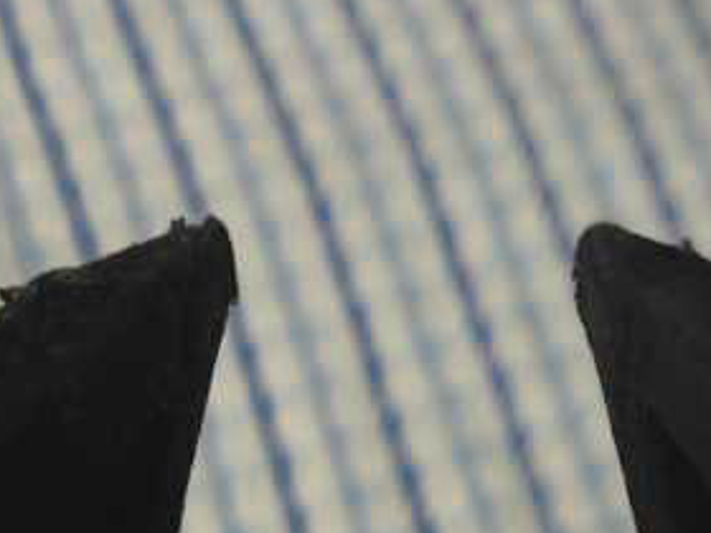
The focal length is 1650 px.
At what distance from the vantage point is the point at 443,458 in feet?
1.213

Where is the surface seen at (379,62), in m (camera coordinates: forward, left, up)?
(0.400, -0.006, 0.050)

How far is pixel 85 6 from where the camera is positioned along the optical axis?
404mm

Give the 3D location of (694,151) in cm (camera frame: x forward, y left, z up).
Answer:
(39.4, -8.2, 2.8)

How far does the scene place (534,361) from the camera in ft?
1.237

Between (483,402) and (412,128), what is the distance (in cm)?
6.9

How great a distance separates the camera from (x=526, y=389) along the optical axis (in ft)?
1.230

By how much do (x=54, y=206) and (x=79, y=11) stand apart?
51mm

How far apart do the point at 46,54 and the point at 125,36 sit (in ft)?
0.063

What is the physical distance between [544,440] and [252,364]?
68 millimetres

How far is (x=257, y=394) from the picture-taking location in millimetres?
374

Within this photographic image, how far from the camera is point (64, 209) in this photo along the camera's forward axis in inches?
15.24

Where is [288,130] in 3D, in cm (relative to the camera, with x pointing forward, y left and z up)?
(39.4, 1.6, 3.3)

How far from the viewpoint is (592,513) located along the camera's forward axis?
14.41 inches

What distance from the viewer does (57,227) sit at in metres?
0.386

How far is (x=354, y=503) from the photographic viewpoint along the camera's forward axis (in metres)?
0.366

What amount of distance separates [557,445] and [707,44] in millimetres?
109

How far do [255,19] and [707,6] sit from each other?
11.2 centimetres
